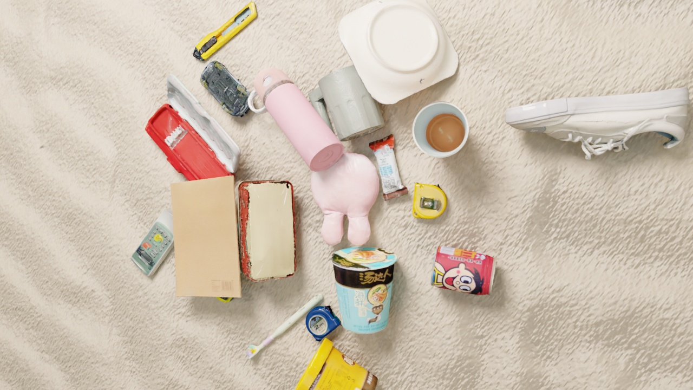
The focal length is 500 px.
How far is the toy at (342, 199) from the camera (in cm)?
83.6
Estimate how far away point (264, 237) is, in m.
0.811
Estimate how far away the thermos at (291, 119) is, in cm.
82.6
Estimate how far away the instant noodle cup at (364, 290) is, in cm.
81.9
